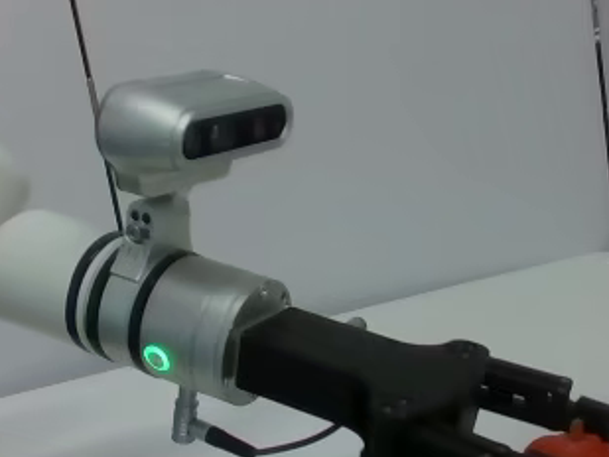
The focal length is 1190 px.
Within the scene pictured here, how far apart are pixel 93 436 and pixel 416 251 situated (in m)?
0.311

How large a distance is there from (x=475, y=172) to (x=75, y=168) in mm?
306

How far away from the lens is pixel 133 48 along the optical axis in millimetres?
828

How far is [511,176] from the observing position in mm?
937

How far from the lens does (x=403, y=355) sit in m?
0.473

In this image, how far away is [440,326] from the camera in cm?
84.5

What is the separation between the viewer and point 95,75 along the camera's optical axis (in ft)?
2.701

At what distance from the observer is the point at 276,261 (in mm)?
892

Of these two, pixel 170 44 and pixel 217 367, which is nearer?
pixel 217 367

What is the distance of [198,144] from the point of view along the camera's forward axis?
18.14 inches

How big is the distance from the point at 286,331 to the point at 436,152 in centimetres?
45.1

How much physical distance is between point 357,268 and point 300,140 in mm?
111

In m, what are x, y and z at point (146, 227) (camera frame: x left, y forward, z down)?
(0.066, 0.506, 0.000)

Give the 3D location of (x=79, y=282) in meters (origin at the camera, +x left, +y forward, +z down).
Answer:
(0.097, 0.520, 0.024)

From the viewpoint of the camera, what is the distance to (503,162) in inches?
36.70

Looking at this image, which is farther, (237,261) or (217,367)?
(237,261)

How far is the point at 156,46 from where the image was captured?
0.833 metres

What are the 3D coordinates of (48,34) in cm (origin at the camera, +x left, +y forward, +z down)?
(17.1, 81.0, -12.9)

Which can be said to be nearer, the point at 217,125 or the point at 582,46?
the point at 217,125

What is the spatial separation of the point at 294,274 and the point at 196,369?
0.407 meters

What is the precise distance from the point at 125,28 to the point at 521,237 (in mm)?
353
